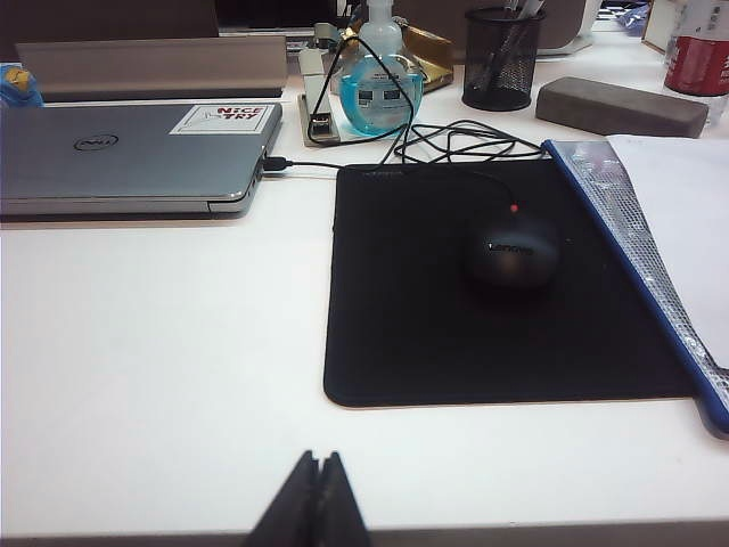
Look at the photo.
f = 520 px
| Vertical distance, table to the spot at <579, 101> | 28mm. |
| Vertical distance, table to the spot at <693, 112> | 32mm. |
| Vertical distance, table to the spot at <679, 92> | 33mm. |
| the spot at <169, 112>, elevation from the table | 22mm. |
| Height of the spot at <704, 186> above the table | 19mm. |
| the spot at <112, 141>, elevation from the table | 22mm. |
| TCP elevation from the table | 122mm. |
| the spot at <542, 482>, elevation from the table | 0mm. |
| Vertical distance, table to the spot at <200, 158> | 22mm. |
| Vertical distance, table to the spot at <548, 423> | 0mm. |
